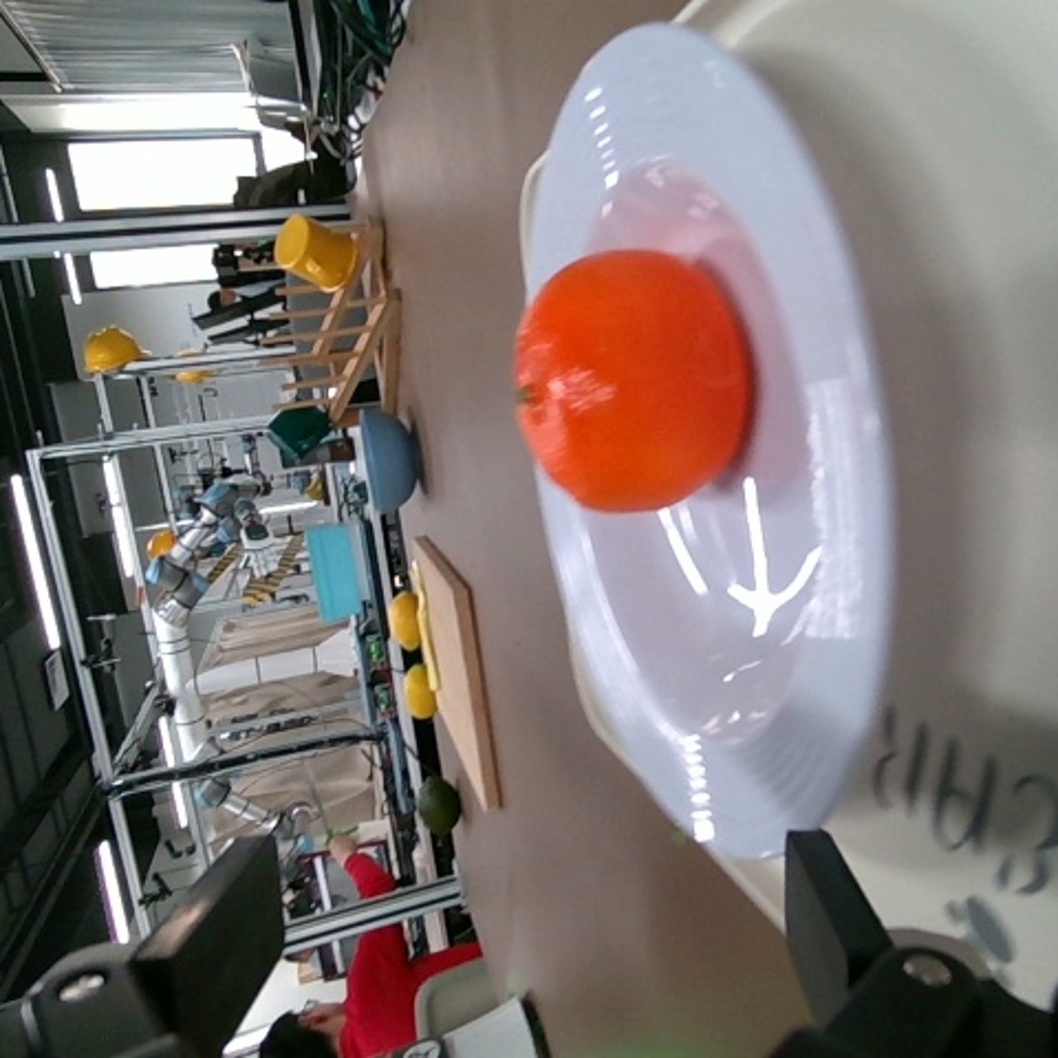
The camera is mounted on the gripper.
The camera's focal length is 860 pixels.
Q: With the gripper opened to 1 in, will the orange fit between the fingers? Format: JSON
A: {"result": false}
